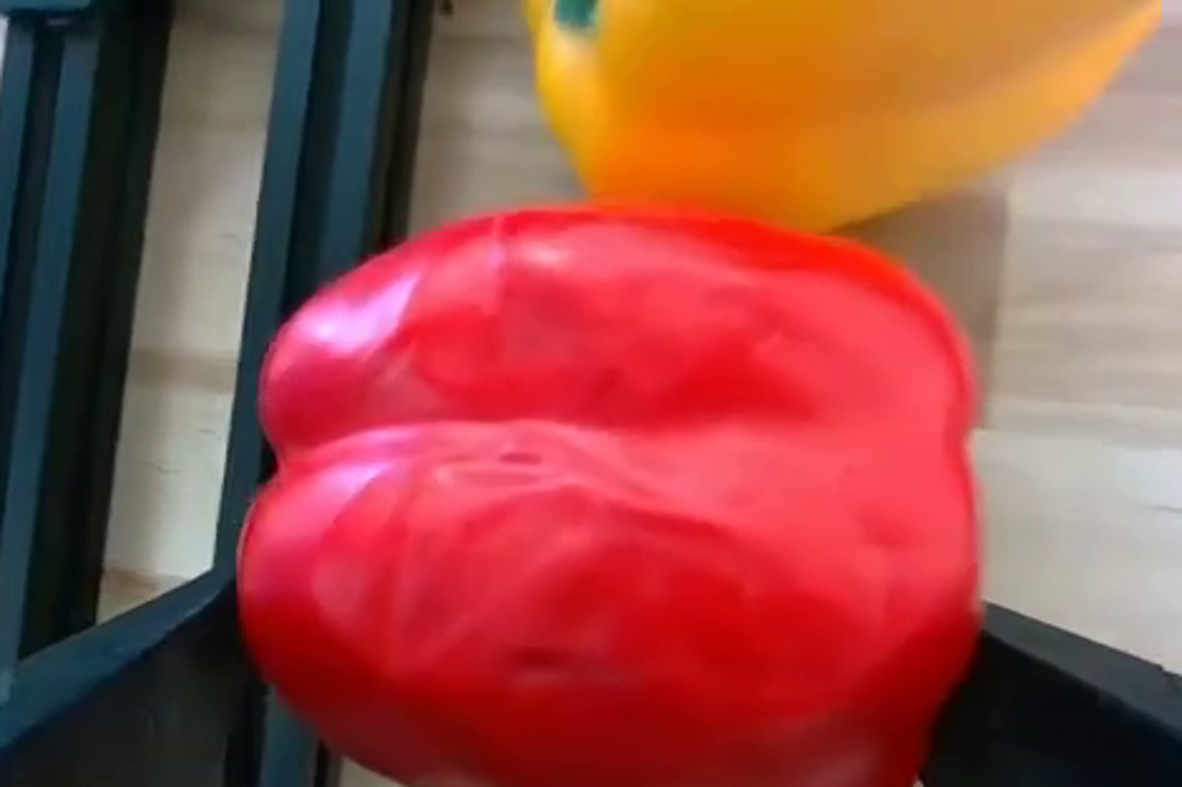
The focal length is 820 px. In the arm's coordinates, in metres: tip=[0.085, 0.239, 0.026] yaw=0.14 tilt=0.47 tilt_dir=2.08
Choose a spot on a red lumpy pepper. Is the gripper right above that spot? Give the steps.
Red lumpy pepper: pixel (604, 506)
Spot straight below the gripper: (560, 602)
Gap right in the picture ≈ 0.008 m
Gap up in the picture ≈ 0.011 m
Picture right, in the arm's axes = (cos(yaw), sin(yaw)) = (cos(0.14), sin(0.14)) = (0.990, 0.140)
Picture up, in the arm's axes = (-sin(yaw), cos(yaw)) = (-0.140, 0.990)
Move = gap right × picture right + gap up × picture up = 0.008 × (0.990, 0.140) + 0.011 × (-0.140, 0.990) = (0.006, 0.012) m
New position = tip + move = (0.085, 0.239) + (0.006, 0.012) = (0.091, 0.251) m
Length of the move = √(0.006² + 0.012²) = 0.013 m
Lined up (within 0.02 m)? 0.013 < 0.02, so yes
